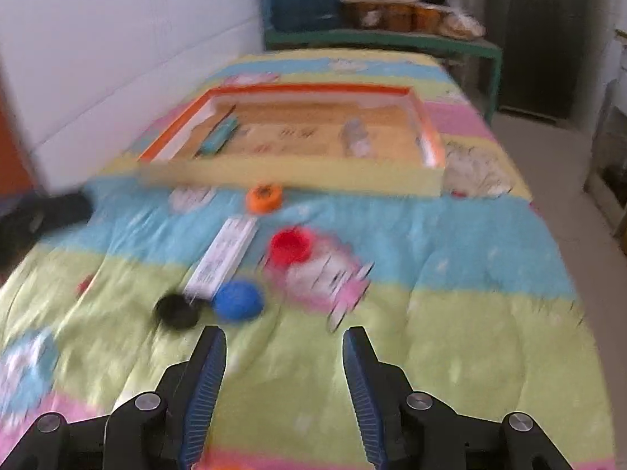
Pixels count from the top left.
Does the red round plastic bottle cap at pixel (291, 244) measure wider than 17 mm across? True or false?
True
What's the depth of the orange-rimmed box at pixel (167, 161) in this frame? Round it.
Estimated at 32 cm.
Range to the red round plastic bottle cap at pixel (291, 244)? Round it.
Approximately 26 cm.
